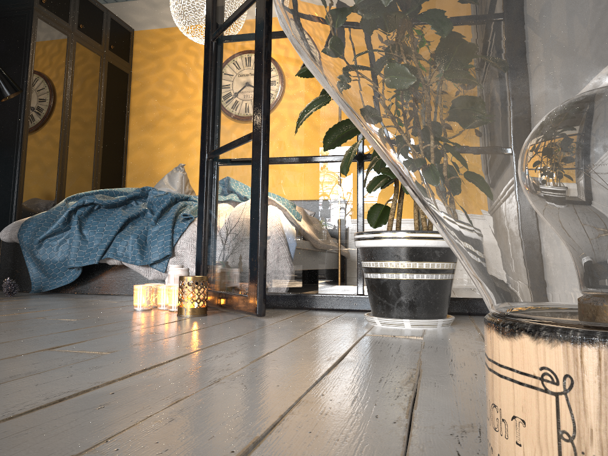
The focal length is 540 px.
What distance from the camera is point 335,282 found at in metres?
2.24

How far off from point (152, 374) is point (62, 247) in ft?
7.63

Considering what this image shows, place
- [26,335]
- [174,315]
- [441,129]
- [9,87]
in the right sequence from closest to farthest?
[441,129]
[26,335]
[174,315]
[9,87]

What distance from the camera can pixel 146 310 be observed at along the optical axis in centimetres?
211

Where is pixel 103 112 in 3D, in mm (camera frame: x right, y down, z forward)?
(-1919, -1108, 5089)

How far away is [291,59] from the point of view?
92.6 inches

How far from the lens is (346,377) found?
93cm

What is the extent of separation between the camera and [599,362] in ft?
0.83

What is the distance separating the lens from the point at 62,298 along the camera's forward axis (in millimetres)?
2767

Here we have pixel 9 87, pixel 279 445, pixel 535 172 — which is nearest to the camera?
pixel 535 172

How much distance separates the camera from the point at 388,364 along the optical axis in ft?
3.47

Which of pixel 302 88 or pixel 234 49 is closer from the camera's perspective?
pixel 234 49

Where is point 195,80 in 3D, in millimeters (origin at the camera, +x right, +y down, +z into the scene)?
(-1110, -1509, 5399)

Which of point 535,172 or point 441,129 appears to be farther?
point 441,129

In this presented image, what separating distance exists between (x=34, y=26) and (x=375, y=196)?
3454mm

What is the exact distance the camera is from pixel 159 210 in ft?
9.77

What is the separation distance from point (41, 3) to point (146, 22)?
4.79 ft

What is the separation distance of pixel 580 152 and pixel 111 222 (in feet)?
10.0

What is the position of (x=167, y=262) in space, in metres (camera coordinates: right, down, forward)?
(-0.71, 0.18, 2.80)

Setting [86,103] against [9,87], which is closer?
[9,87]

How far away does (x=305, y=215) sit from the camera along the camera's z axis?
7.51 feet

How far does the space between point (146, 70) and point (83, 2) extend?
3.10ft

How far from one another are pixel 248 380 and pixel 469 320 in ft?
3.99
